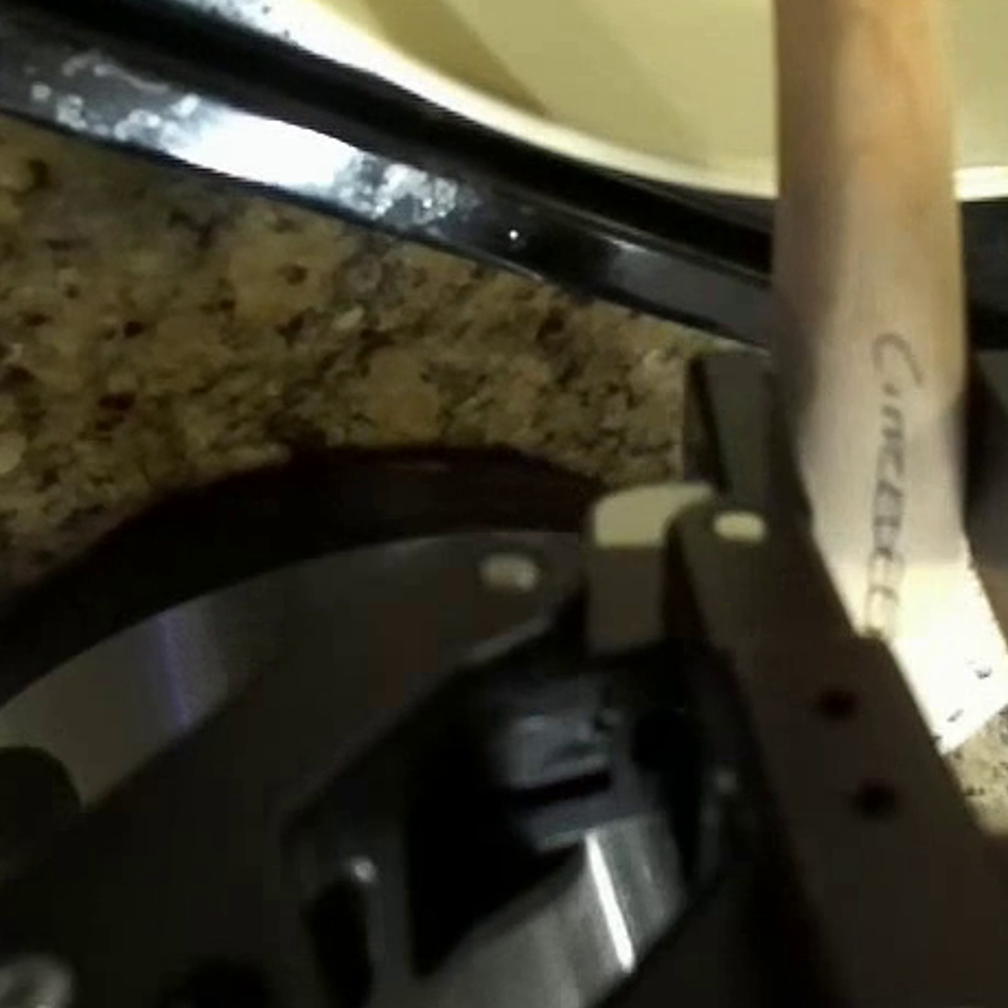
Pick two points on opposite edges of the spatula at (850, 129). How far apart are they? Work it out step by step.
Real size ≈ 1.7 cm
Edge pixels: (779, 135), (952, 122)
Apparent size = √((952 − 779)² + (135 − 122)²) = 173 px
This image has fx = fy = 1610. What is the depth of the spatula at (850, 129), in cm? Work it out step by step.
Depth = focal length × real size ÷ apparent size = 1610 × 1.7 ÷ 173 = 15.8 cm
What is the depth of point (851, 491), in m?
0.161
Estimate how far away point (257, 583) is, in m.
0.344
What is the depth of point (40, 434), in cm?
35.4
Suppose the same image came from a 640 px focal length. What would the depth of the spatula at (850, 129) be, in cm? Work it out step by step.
Depth = focal length × real size ÷ apparent size = 640 × 1.7 ÷ 173 = 6.3 cm
